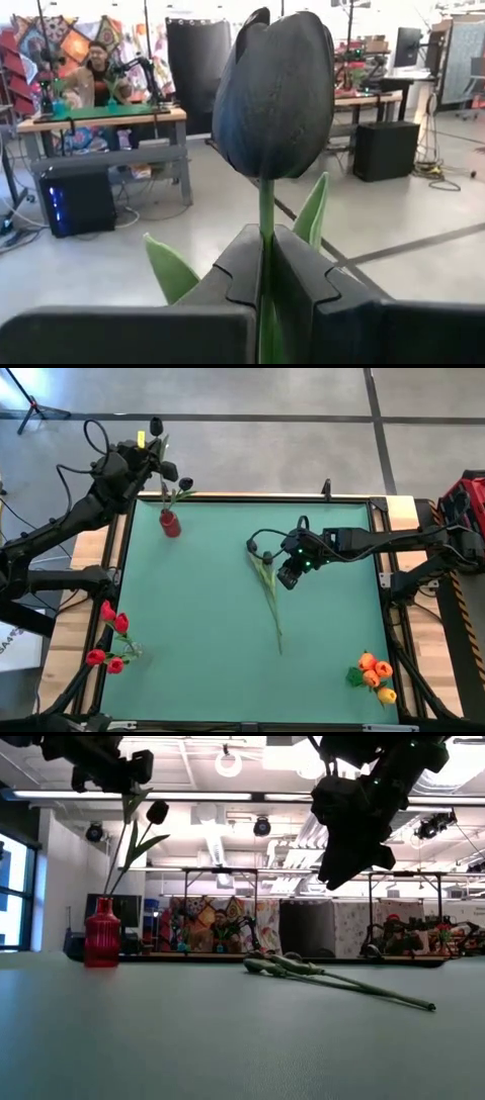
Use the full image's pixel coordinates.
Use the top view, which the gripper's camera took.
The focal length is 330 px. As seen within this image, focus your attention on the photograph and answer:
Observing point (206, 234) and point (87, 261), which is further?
point (206, 234)

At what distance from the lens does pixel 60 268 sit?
217.2 cm

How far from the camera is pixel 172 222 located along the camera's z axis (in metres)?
2.76

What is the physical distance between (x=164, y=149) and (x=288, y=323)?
288.4 centimetres

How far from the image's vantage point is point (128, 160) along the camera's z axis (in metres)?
2.75

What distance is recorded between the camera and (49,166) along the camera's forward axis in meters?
2.52

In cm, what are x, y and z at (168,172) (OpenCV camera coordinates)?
(-68.7, -8.8, 301.4)

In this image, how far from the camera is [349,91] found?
11.617 feet

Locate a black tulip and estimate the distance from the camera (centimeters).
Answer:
(277, 91), 8.4 centimeters

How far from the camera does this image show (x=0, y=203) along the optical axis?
289.9cm

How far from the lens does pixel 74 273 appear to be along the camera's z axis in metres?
2.12

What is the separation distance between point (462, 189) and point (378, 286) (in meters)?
1.92

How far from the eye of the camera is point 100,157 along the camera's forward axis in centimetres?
264.1

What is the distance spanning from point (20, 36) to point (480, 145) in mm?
6114

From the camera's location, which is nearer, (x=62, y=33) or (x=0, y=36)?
(x=62, y=33)

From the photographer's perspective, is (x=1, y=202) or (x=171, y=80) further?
(x=171, y=80)

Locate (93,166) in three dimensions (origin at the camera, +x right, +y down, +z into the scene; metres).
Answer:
(-1.172, -0.115, 2.545)

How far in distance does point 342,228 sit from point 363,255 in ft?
1.23
